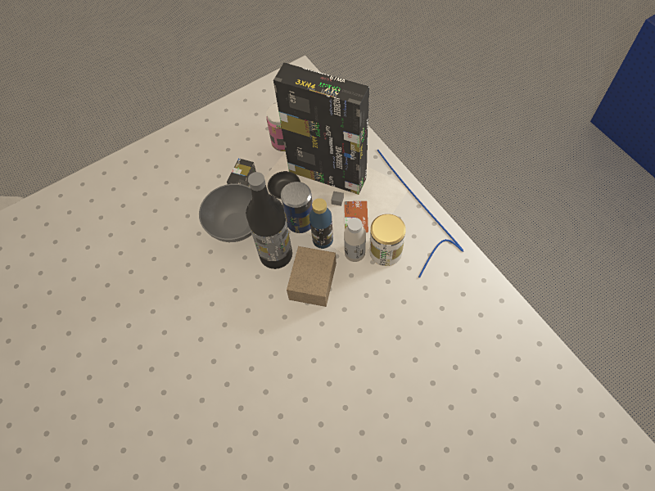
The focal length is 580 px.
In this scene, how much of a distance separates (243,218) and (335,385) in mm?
447

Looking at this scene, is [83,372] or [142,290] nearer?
[83,372]

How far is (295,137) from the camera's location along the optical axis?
1.29 meters

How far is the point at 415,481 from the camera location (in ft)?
3.58

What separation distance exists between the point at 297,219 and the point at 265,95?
44.0 centimetres

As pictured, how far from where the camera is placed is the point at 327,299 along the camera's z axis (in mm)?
1248

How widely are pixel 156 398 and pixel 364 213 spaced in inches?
23.93

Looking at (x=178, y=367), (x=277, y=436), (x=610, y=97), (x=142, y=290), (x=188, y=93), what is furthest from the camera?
(x=188, y=93)

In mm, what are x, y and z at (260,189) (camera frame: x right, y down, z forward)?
(-122, -102, 1066)

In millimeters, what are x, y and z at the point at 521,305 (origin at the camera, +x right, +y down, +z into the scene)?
(414, 128, 1243)

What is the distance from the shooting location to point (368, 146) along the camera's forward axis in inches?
57.27

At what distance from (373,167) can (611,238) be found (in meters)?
1.27

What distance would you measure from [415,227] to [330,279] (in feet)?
0.81

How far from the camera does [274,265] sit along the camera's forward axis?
129.1cm

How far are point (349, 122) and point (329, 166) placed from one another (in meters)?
0.18

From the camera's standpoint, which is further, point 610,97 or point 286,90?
point 610,97

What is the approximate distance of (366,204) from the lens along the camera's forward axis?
4.513 ft

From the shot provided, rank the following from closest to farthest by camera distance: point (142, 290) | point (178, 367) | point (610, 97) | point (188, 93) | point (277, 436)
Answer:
point (277, 436) < point (178, 367) < point (142, 290) < point (610, 97) < point (188, 93)

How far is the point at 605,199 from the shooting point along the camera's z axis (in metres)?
2.31

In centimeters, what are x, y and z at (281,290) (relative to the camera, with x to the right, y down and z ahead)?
(-10.2, 9.8, 128.3)

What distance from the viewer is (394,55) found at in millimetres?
2718

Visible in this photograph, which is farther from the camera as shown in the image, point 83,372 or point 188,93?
point 188,93

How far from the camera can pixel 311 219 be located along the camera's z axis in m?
1.24
